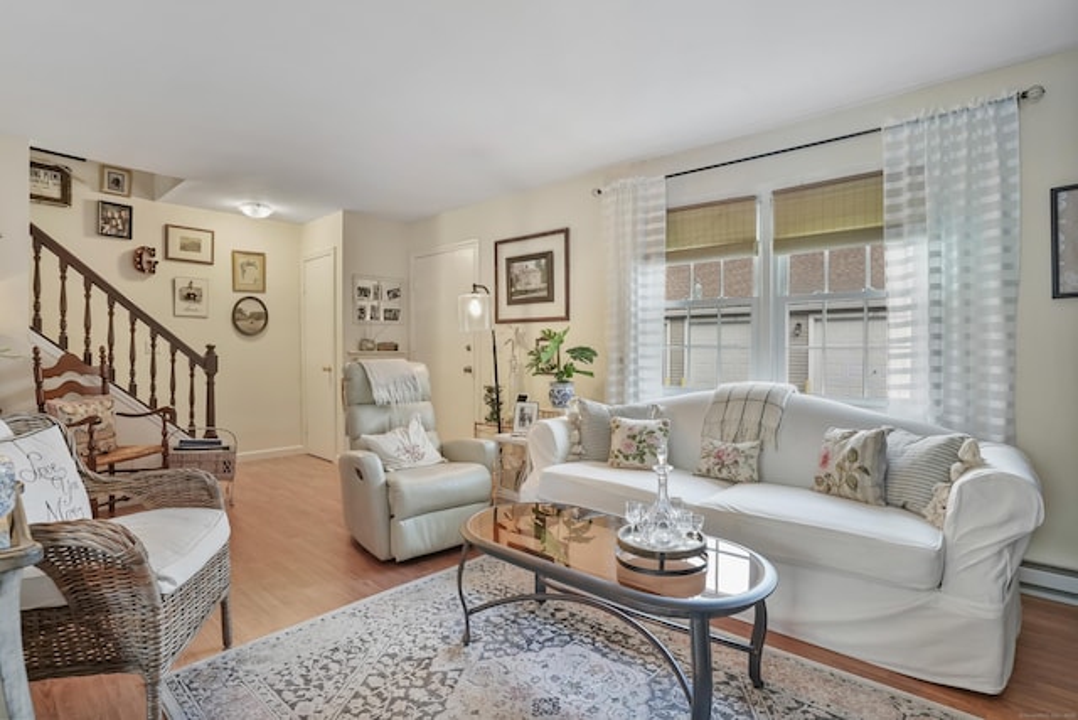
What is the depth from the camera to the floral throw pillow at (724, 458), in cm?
289.6
